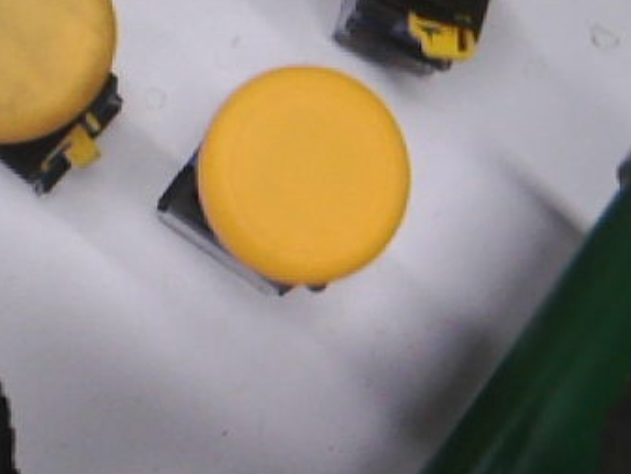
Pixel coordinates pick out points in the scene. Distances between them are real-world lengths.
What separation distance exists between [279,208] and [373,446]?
9.9 centimetres

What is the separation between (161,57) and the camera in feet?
0.760

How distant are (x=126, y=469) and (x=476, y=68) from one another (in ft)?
0.455

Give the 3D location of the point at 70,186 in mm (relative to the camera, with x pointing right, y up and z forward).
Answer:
(-60, 12, 224)

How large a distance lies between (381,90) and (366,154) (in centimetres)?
8.6

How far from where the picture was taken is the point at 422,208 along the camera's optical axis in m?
0.244

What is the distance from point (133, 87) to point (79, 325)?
60 mm

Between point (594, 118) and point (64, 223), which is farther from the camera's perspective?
point (594, 118)

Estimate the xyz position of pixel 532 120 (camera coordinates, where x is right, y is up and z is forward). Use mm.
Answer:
(60, 32, 254)

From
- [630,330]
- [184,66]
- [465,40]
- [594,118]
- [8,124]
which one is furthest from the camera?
[594,118]

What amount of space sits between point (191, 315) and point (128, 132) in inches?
1.90

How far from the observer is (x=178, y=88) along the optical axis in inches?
9.13

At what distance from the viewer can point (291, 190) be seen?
0.159 metres

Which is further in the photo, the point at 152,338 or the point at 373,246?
the point at 152,338

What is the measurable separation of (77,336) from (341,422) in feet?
0.227

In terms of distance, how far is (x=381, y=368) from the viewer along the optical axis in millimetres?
238

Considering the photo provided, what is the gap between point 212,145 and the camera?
159 millimetres

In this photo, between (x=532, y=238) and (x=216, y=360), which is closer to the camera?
(x=216, y=360)

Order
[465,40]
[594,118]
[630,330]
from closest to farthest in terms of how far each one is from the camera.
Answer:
[630,330] → [465,40] → [594,118]

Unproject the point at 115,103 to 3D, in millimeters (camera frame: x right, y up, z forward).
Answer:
(-45, 30, 206)

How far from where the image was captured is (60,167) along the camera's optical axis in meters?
0.201

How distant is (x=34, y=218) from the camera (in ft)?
0.726

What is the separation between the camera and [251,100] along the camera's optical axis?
0.161 meters
